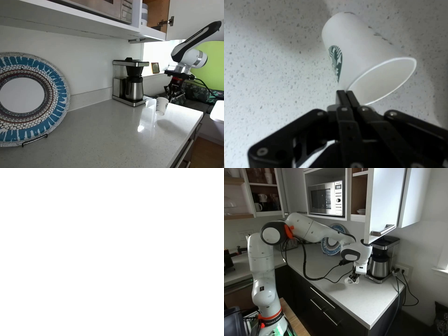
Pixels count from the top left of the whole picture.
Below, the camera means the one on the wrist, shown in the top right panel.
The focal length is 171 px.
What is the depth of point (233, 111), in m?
0.25
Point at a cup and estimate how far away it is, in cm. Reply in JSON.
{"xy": [360, 51], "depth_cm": 15.7}
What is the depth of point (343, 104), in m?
0.14
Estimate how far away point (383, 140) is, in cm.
8.8
